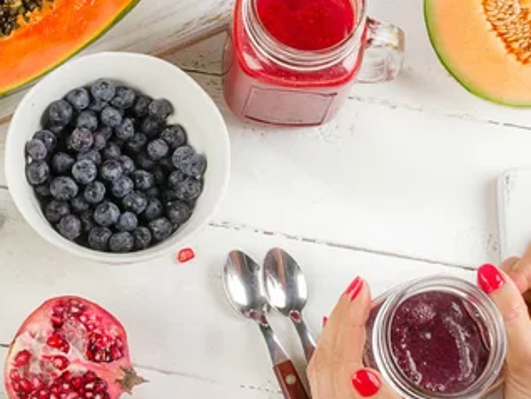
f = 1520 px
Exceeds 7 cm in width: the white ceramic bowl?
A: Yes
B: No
A
